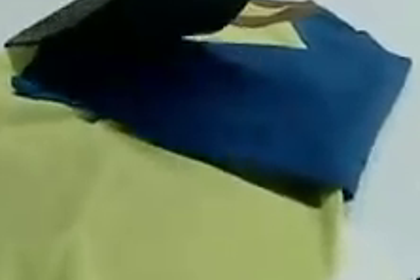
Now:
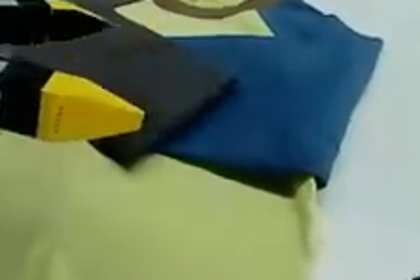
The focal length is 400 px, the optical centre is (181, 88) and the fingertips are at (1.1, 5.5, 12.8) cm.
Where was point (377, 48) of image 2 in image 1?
[406, 67]
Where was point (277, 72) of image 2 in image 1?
[308, 84]
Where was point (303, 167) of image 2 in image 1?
[331, 179]
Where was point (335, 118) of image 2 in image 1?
[363, 133]
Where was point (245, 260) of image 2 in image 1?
[269, 266]
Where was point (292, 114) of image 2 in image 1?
[321, 126]
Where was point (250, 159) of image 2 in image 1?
[279, 168]
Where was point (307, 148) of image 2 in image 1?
[335, 161]
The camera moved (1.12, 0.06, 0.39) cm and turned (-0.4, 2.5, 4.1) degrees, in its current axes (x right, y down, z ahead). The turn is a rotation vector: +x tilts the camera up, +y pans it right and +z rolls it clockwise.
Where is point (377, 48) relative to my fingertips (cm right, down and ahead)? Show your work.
Same point in image 1: (406, 67)
Lens distortion: too large to triangulate
Depth by eye ≈ 28.2 cm
Right of the camera ≈ 15.1 cm
Down from the camera ≈ -3.1 cm
Offset = (right, down, depth) - fingertips = (15.1, -3.1, 28.2) - (1.1, 5.5, 12.8) = (14.0, -8.6, 15.4) cm
Would closing now pinch that exact spot? no
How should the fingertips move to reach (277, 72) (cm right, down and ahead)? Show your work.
Same point in image 1: (308, 84)
Lens distortion: too large to triangulate
Depth by eye ≈ 28.2 cm
Right of the camera = (x - centre x) * depth / focal length = (277 - 181) * 28.2 / 400 = 6.8 cm
Down from the camera = (y - centre y) * depth / focal length = (72 - 88) * 28.2 / 400 = -1.1 cm
Offset = (right, down, depth) - fingertips = (6.8, -1.1, 28.2) - (1.1, 5.5, 12.8) = (5.7, -6.6, 15.4) cm
Would closing now pinch that exact spot? no
